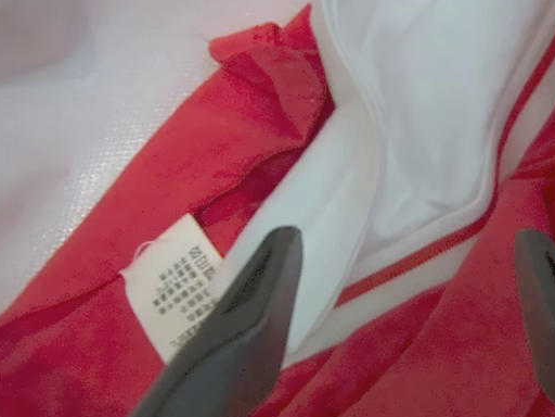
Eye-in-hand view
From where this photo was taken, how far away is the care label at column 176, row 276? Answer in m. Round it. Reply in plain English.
0.14 meters, roughly.
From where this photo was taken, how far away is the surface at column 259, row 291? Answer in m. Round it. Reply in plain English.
0.09 meters, roughly.
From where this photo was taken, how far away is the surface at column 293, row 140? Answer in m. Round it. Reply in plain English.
0.14 meters, roughly.
